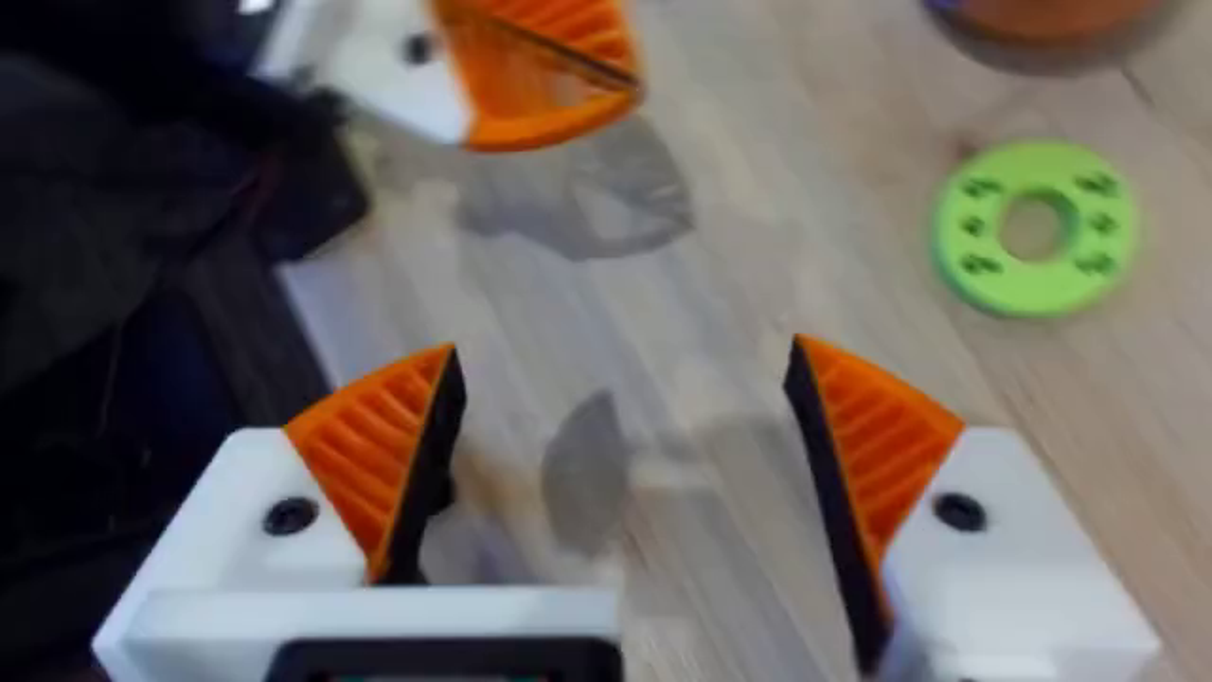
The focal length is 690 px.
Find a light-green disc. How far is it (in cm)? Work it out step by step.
Position in the image: (1050, 171)
Edges: (1034, 143), (1034, 315)
Apparent size = 315 - 143 = 172 px
True size ~ 8.8 cm
Distance from the camera = focal length * true size / apparent size = 690 * 8.8 / 172 = 35.3 cm
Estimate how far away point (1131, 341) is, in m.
0.345
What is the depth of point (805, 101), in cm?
38.9
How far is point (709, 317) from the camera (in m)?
0.383
